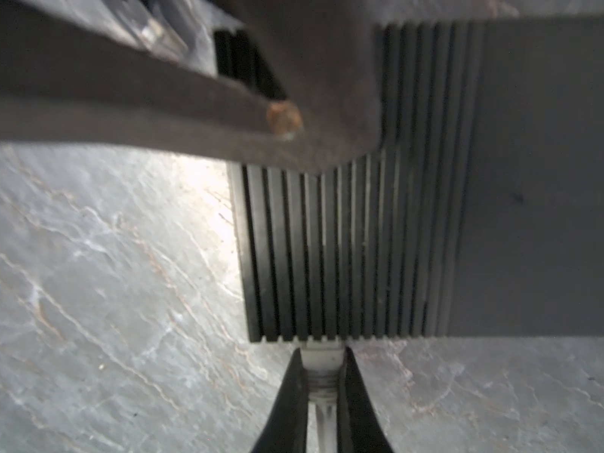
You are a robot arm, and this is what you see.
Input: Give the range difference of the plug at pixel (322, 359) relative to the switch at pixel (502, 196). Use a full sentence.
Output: The depth of the plug at pixel (322, 359) exceeds that of the switch at pixel (502, 196) by 3.2 cm.
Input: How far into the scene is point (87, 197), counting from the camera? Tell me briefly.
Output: The z-distance from the camera to point (87, 197) is 9.0 cm.
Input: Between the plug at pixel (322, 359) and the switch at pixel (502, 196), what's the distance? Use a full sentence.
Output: Going straight from the plug at pixel (322, 359) to the switch at pixel (502, 196) covers 6.6 cm.
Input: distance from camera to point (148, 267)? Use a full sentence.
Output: In this image, the depth of point (148, 267) is roughly 9.6 cm.
